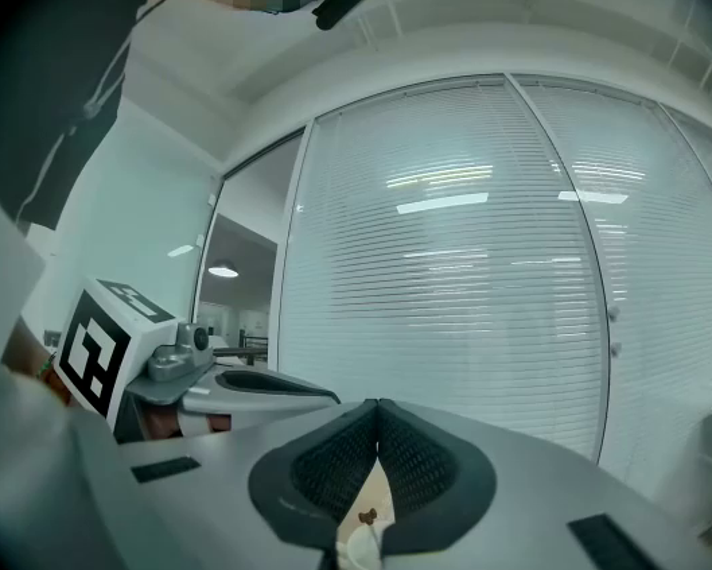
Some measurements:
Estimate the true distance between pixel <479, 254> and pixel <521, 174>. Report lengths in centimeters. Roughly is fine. 34 cm.
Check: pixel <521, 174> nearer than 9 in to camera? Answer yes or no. No.
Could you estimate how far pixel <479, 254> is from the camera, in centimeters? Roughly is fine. 52 cm.
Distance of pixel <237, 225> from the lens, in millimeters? 1717 mm.
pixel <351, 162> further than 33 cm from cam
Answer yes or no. Yes.
